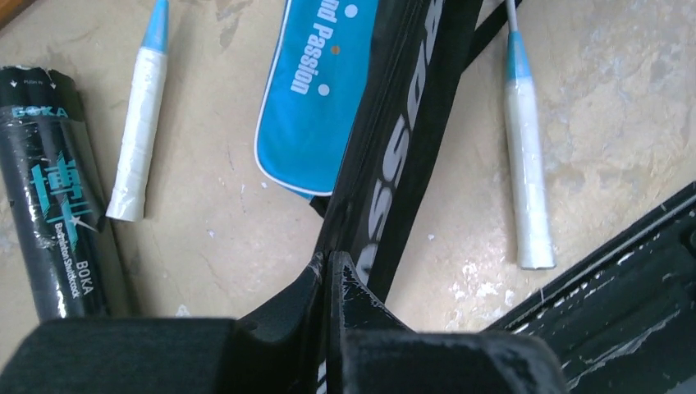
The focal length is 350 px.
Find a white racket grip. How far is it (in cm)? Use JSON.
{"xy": [126, 205], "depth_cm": 32.5}
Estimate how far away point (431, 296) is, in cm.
32.8
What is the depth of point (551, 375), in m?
0.03
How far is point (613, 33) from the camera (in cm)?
31.3
